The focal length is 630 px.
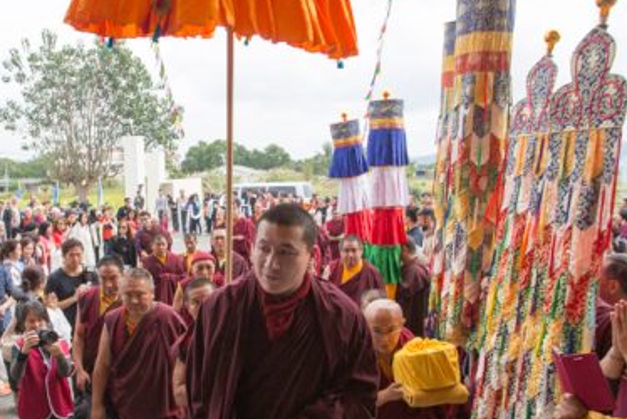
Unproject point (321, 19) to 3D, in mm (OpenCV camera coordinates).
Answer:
(18, -794, 2781)

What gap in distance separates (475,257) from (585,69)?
7.32ft

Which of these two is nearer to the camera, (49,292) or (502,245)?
(502,245)

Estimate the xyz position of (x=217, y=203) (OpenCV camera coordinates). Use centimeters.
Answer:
(-369, -21, 2375)

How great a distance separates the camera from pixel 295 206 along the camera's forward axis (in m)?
2.75

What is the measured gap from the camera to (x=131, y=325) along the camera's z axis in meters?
4.10

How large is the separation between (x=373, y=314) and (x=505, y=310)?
763mm

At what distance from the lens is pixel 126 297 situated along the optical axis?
4.07 metres

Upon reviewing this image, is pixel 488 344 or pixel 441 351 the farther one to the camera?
pixel 488 344

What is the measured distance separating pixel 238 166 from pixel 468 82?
53.3 meters

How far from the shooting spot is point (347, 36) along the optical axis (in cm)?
283

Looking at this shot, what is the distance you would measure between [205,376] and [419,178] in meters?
51.9

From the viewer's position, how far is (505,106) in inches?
219

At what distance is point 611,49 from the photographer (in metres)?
3.18

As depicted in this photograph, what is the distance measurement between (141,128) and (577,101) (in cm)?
2552

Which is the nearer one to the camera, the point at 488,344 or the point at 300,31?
the point at 300,31

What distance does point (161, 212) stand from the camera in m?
23.2

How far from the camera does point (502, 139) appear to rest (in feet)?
18.1

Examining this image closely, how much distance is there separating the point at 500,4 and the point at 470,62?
0.47 metres

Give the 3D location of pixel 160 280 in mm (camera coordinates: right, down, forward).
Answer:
(-1825, 842, 7277)

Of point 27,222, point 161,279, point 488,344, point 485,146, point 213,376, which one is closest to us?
point 213,376

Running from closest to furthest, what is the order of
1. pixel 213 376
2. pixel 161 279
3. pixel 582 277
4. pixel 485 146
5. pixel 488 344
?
pixel 213 376
pixel 582 277
pixel 488 344
pixel 485 146
pixel 161 279

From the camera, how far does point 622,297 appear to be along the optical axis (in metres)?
3.70
